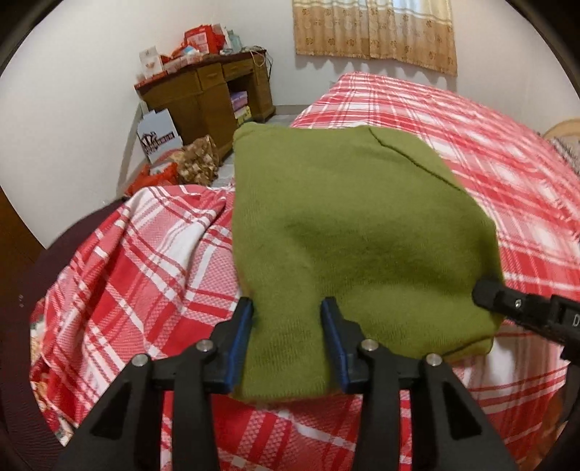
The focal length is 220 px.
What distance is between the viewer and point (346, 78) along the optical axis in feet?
2.565

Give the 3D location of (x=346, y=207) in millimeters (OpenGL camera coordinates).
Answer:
(34, 22, -115)

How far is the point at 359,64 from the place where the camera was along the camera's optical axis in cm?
141.7

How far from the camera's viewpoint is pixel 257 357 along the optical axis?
0.090m

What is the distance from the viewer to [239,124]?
5.404ft

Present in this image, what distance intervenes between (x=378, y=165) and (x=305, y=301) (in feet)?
0.377

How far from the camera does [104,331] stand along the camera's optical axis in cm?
13.4

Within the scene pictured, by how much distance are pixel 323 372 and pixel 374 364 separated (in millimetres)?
29

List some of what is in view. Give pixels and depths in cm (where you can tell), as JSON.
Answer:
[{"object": "cluttered wooden table", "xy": [214, 94], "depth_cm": 116.5}, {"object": "bed", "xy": [471, 152]}]

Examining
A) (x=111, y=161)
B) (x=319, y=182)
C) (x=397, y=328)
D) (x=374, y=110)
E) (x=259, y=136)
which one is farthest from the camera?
(x=111, y=161)

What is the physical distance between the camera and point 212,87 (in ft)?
3.702

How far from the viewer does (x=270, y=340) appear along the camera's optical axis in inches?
3.61

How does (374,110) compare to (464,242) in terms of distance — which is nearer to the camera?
(464,242)

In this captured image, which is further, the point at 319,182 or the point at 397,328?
the point at 319,182

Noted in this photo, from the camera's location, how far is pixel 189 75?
0.961m

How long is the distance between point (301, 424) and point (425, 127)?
1.596 ft

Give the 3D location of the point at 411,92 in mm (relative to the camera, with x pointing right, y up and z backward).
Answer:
(513, 617, -610)

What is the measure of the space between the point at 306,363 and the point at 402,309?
0.054 metres
